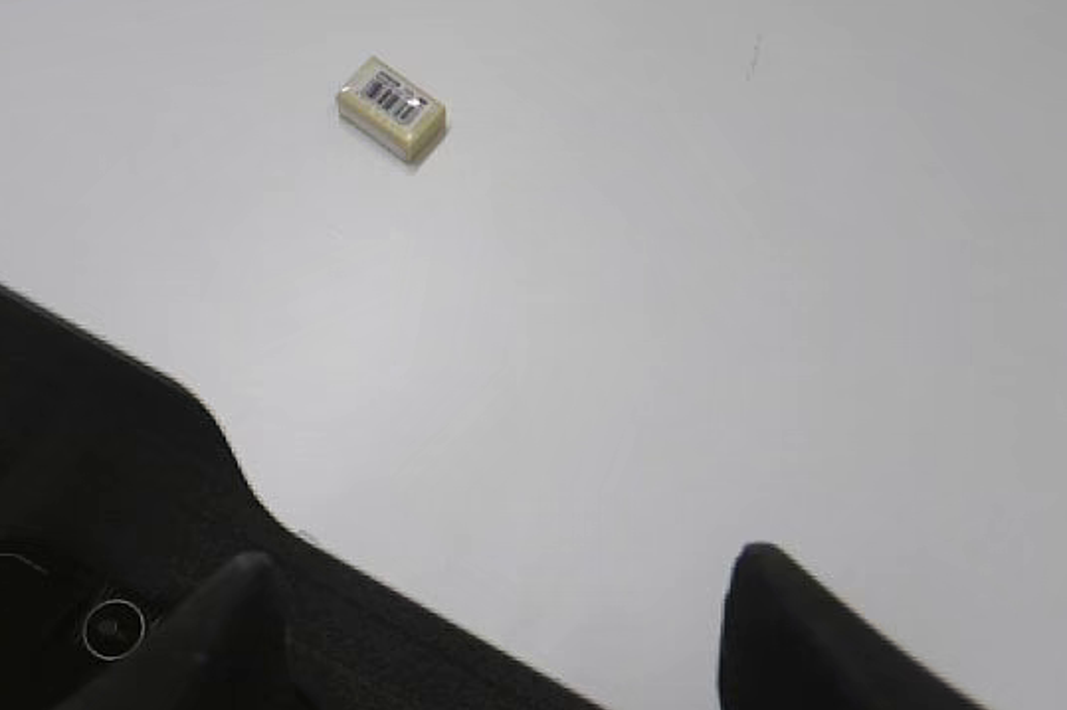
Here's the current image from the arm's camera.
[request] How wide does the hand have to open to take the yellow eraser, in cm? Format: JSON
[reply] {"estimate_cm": 2.1}
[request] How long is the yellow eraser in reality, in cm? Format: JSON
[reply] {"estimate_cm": 3.4}
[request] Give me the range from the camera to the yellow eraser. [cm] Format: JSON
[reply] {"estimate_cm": 32.7}
